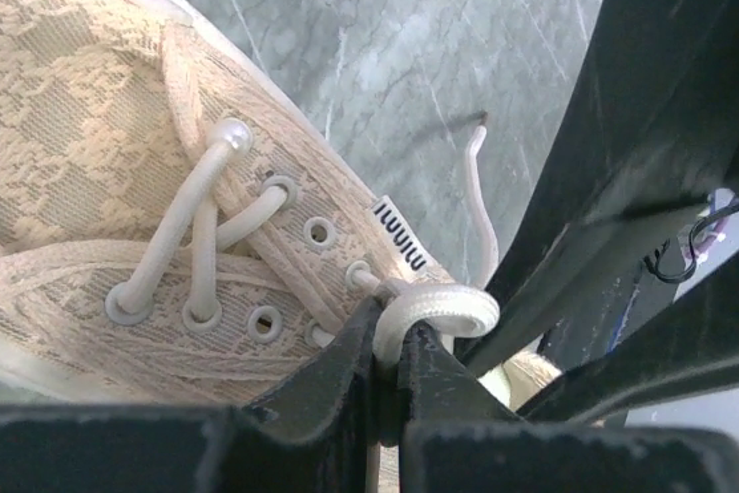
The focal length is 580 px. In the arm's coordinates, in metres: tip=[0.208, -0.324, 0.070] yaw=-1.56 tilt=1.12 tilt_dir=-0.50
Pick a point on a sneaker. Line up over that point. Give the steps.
Sneaker: at (17, 108)
Where the gripper would land: (396, 311)
Error right in the picture ≈ -0.079 m
Error up in the picture ≈ 0.043 m
Picture right, in the arm's axes = (cos(yaw), sin(yaw)) = (cos(-1.56), sin(-1.56)) = (0.011, -1.000)
Picture up, in the arm's axes = (-sin(yaw), cos(yaw)) = (1.000, 0.011)
Move = error right × picture right + error up × picture up = -0.079 × (0.011, -1.000) + 0.043 × (1.000, 0.011) = (0.042, 0.079) m
New position = tip + move = (0.208, -0.324) + (0.042, 0.079) = (0.250, -0.245) m
Distance to move = √(0.042² + 0.079²) = 0.089 m
Lined up before moving (within 0.02 m)? 0.089 ≥ 0.02, so no
